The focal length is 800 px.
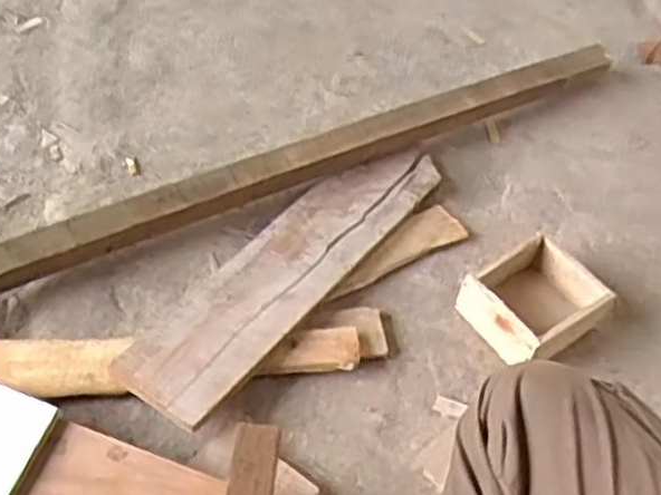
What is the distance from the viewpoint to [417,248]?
1.039m

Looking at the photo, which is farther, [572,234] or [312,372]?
[572,234]

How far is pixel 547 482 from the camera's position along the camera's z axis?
1.781 ft

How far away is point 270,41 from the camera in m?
1.301

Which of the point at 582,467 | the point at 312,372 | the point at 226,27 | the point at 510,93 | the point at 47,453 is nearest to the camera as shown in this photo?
the point at 582,467

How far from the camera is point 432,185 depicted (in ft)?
3.644

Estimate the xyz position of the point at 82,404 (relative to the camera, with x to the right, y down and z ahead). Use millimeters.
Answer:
(-269, 170, 861)

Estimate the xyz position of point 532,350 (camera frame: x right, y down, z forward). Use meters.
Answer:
(0.224, 0.115, 0.894)

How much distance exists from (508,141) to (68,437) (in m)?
0.754

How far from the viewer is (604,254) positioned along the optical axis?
1.081m

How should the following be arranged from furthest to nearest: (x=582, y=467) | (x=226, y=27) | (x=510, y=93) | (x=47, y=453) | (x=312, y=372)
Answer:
(x=226, y=27) > (x=510, y=93) > (x=312, y=372) > (x=47, y=453) > (x=582, y=467)

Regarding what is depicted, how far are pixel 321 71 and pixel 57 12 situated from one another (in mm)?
465

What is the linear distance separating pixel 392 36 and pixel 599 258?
51.6 cm

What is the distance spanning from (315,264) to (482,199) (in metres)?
0.290

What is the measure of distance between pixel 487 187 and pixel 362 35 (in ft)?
1.200

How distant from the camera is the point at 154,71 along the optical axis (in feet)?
4.038

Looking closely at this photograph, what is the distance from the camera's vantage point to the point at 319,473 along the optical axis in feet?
2.746

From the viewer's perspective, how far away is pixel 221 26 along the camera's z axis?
4.322ft

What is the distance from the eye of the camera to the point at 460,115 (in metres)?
1.166

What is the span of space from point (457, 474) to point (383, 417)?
28.1 centimetres

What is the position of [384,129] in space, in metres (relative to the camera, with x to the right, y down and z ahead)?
(0.075, -0.163, 1.112)

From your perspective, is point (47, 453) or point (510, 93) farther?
point (510, 93)
